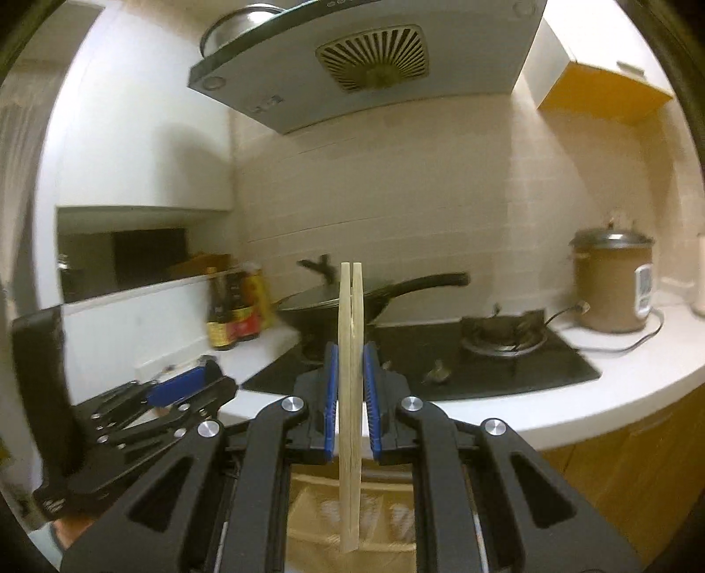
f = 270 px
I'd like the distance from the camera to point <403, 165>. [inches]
32.5 inches
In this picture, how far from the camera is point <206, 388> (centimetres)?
15.4 centimetres
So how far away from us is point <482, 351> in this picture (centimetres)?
52.5 centimetres
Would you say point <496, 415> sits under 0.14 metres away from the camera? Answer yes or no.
no
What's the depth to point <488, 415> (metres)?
0.329 metres
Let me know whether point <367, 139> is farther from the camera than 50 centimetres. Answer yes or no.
yes
